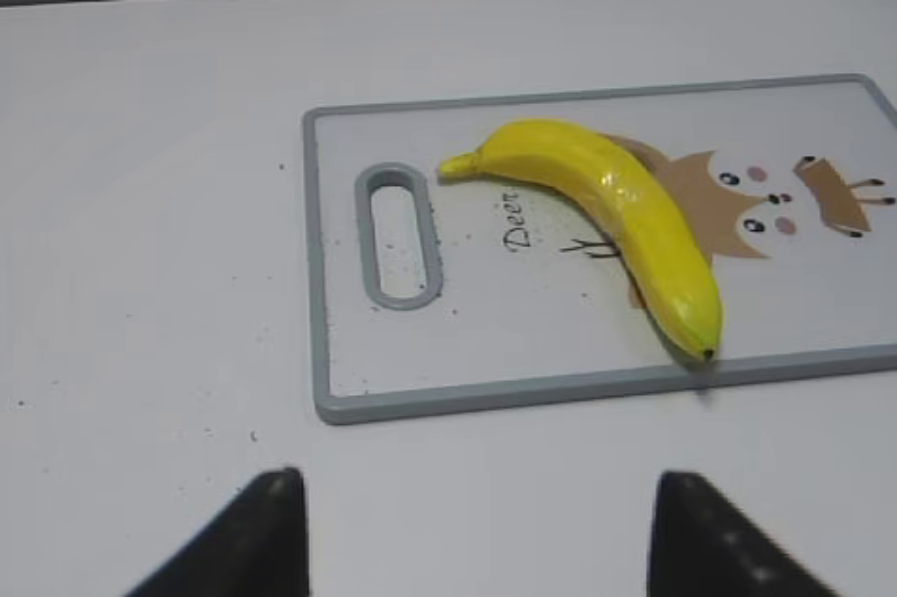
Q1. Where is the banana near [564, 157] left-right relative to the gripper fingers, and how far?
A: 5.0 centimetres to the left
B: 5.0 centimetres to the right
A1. B

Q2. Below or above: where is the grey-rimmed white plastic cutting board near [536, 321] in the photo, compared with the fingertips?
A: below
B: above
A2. B

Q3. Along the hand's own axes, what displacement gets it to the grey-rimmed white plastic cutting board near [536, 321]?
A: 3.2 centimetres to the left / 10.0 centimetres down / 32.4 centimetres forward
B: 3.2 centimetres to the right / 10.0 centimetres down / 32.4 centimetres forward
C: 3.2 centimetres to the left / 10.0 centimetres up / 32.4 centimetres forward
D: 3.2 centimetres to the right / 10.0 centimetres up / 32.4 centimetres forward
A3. B

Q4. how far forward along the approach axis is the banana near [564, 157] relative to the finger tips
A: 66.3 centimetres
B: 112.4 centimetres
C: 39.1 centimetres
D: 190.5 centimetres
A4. C

